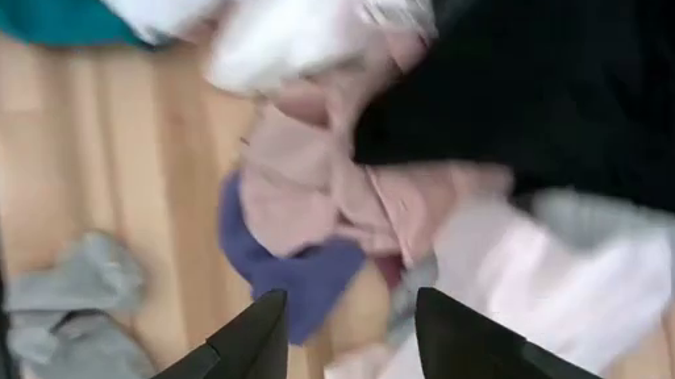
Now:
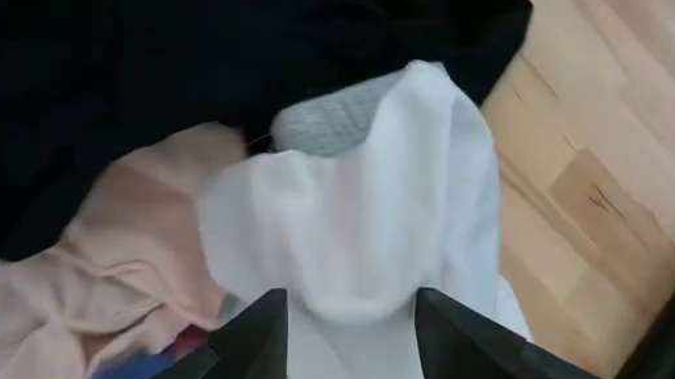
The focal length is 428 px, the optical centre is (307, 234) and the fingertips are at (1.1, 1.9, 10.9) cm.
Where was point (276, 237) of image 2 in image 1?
[500, 264]
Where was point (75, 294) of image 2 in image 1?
[355, 191]
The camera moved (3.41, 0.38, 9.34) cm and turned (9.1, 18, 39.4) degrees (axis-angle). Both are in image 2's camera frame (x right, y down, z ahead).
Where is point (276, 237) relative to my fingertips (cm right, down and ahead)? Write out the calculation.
In image 1: (500, 264)
Lens distortion: small
Without the rotation = (500, 264) rotated by (-9.1, -18, -39.4) degrees = (363, 246)
Parallax in x = 363 - 276 = 87 px
Pixels from centre = 363 - 307 = 56 px
Depth = (focal length × move right - pixels from centre × move ahead) / parallax = (428 × 3.41 - 56 × 9.34) / 87 = (1459.48 - 523.04) / 87 = 936.44 / 87 = 10.8 cm
Right of the camera = (x - centre x) × depth / focal length = (276 - 307) × 10.8 / 428 = -0.8 cm
Down from the camera = (y - centre y) × depth / focal length = (237 - 234) × 10.8 / 428 = 0.1 cm
Offset = (right, down, depth) - fingertips = (-0.8, 0.1, 10.8) - (1.1, 1.9, 10.9) = (-1.9, -1.8, -0.1) cm
Between the fingers? maybe
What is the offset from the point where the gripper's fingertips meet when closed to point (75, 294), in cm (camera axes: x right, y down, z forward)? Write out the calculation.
In image 1: (355, 191)
Lens distortion: small
Without the rotation = (355, 191) rotated by (-9.1, -18, -39.4) degrees = (213, 279)
Parallax in x = 213 - 75 = 138 px
Pixels from centre = 213 - 307 = -94 px
Depth = (focal length × move right - pixels from centre × move ahead) / parallax = (428 × 3.41 - (-94) × 9.34) / 138 = (1459.48 - (-877.96)) / 138 = 2337.44 / 138 = 16.9 cm
Right of the camera = (x - centre x) × depth / focal length = (75 - 307) × 16.9 / 428 = -9.2 cm
Down from the camera = (y - centre y) × depth / focal length = (294 - 234) × 16.9 / 428 = 2.4 cm
Offset = (right, down, depth) - fingertips = (-9.2, 2.4, 16.9) - (1.1, 1.9, 10.9) = (-10.3, 0.5, 6.0) cm
Between the fingers? no
